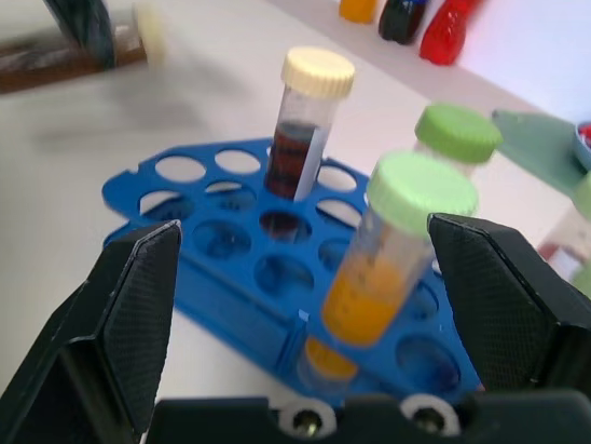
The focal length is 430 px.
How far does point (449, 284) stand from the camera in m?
0.098

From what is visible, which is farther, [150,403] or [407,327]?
[407,327]

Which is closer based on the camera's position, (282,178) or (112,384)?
(112,384)

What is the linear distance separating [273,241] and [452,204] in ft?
0.328

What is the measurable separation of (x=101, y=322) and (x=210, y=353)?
0.497 feet

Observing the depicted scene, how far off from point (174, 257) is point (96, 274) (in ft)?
0.093

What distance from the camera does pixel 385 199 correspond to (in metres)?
0.133

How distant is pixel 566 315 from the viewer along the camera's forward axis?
6.3 centimetres

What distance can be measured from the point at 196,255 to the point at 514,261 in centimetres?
14.0

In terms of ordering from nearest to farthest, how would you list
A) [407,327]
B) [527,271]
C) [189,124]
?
[527,271]
[407,327]
[189,124]

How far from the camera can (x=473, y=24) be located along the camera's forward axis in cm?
67.7

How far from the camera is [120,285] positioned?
0.218ft

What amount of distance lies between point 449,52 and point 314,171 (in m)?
0.561

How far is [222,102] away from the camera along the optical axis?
1.307 ft

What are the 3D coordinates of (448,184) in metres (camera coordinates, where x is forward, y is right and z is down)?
(0.137, 0.048, -0.012)

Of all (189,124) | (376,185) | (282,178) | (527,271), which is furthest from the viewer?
(189,124)

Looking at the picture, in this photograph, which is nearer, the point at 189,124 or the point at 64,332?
the point at 64,332

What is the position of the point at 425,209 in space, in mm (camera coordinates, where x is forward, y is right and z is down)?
(126, 38, -4)

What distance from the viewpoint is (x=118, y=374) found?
2.45 inches

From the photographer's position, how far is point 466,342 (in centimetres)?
8.9

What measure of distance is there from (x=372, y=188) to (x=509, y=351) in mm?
73

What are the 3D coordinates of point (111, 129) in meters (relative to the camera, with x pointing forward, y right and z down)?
(0.315, -0.139, -0.070)

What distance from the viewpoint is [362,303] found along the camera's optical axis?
158mm
